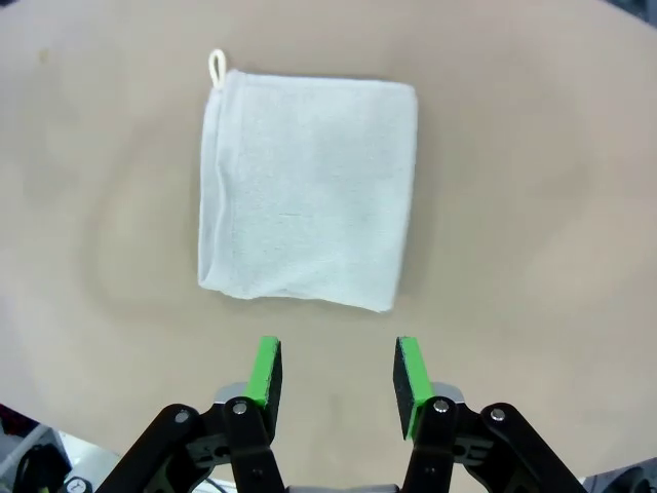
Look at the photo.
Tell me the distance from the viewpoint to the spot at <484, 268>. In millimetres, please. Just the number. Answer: 315
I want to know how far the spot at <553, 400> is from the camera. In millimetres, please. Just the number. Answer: 342
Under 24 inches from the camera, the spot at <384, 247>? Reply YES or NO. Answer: YES
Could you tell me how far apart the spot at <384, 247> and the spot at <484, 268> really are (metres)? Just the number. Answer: 0.094
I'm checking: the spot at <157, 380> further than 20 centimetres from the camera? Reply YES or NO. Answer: YES
